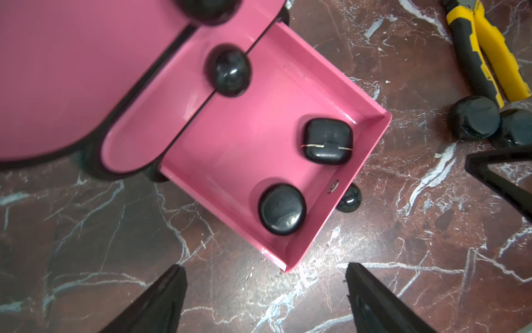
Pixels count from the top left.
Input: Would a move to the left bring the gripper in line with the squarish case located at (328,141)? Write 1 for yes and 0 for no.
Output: 0
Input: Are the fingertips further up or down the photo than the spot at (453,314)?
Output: up
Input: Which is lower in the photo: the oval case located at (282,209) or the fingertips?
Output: the fingertips
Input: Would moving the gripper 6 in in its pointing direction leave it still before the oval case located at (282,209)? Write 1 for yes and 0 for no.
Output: 0
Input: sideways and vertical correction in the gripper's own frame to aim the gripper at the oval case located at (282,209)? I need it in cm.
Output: right by 1.6 cm / down by 2.8 cm
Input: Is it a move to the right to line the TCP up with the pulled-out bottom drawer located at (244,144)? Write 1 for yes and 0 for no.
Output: 0
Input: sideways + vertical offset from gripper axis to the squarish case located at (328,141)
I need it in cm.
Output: right by 6.2 cm / up by 2.5 cm
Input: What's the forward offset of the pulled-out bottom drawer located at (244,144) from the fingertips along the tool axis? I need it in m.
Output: 0.127 m
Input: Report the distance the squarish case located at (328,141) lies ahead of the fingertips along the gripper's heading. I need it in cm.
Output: 11.2 cm
